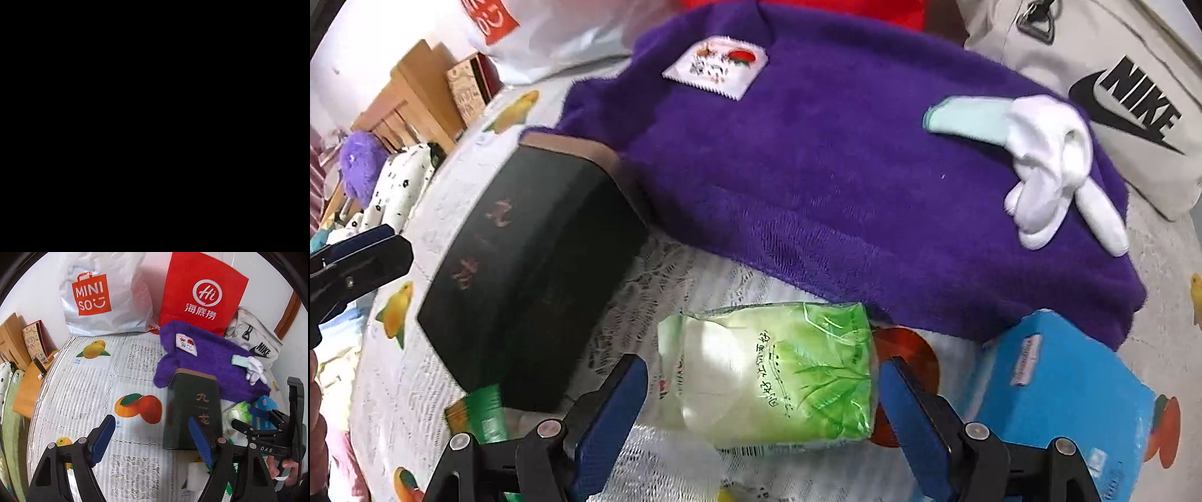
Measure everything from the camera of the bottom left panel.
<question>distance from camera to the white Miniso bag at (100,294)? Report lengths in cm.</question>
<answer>16.0 cm.</answer>
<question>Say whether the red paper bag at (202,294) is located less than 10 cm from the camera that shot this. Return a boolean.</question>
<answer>False</answer>
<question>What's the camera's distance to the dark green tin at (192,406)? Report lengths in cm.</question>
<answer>14.8 cm.</answer>
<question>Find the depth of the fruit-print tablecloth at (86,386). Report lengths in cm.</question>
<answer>20.4 cm.</answer>
